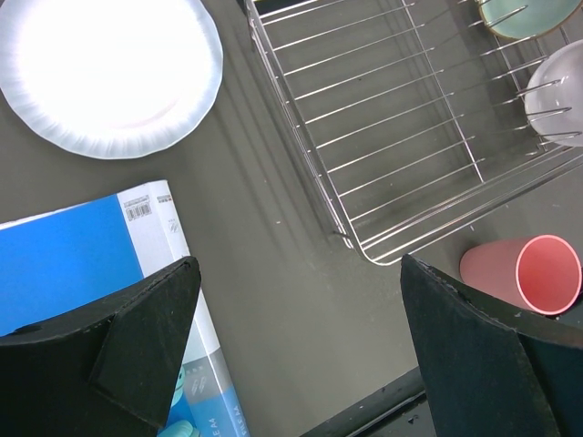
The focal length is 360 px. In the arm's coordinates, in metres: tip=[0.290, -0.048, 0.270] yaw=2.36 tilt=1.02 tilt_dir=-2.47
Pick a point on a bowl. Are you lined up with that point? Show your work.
Bowl: at (561, 68)
Where the gripper would land if lowered vertically: (259, 266)
Gap right in the image ≈ 0.341 m
Gap up in the image ≈ 0.227 m
Image right, in the arm's axes = (cos(yaw), sin(yaw)) = (cos(2.36), sin(2.36)) = (-0.710, 0.704)
Image up, in the arm's axes = (-sin(yaw), cos(yaw)) = (-0.704, -0.710)
Move = gap right × image right + gap up × image up = 0.341 × (-0.710, 0.704) + 0.227 × (-0.704, -0.710) = (-0.402, 0.079) m
New position = tip + move = (0.290, -0.048) + (-0.402, 0.079) = (-0.112, 0.031) m
Length of the move = √((-0.402)² + 0.079²) = 0.410 m
Lined up (within 0.02 m)? 0.410 ≥ 0.02, so no
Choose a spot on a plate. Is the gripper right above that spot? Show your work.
Plate: at (112, 79)
Where the gripper would land if lowered vertically: (259, 266)
Gap right in the image ≈ -0.157 m
Gap up in the image ≈ 0.192 m
Image right, in the arm's axes = (cos(yaw), sin(yaw)) = (cos(2.36), sin(2.36)) = (-0.710, 0.704)
Image up, in the arm's axes = (-sin(yaw), cos(yaw)) = (-0.704, -0.710)
Move = gap right × image right + gap up × image up = -0.157 × (-0.710, 0.704) + 0.192 × (-0.704, -0.710) = (-0.024, -0.247) m
New position = tip + move = (0.290, -0.048) + (-0.024, -0.247) = (0.266, -0.295) m
Length of the move = √((-0.024)² + (-0.247)²) = 0.248 m
Lined up (within 0.02 m)? 0.248 ≥ 0.02, so no
